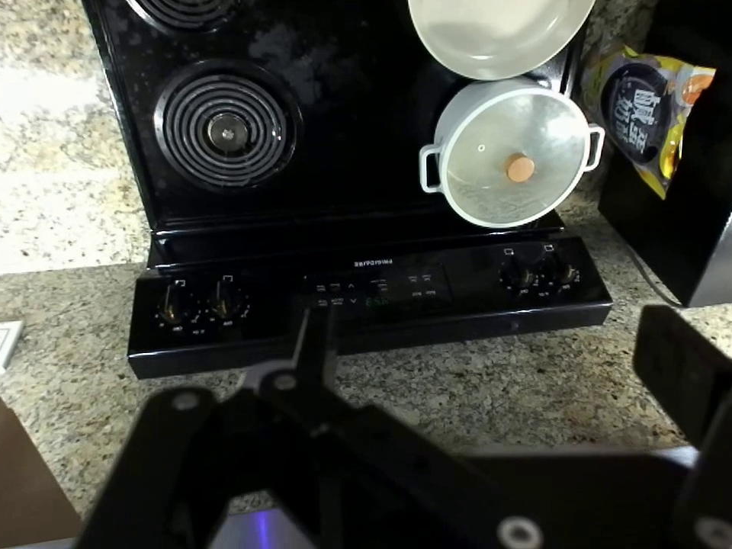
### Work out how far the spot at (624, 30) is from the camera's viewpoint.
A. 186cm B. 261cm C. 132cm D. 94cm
D. 94cm

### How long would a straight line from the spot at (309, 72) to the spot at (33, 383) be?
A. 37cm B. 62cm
B. 62cm

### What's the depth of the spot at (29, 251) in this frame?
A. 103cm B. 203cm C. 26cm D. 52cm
A. 103cm

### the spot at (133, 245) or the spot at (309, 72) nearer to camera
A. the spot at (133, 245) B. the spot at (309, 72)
B. the spot at (309, 72)

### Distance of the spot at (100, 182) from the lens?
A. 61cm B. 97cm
B. 97cm

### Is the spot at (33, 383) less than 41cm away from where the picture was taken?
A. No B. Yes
A. No

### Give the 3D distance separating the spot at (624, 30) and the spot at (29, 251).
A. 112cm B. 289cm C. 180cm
A. 112cm

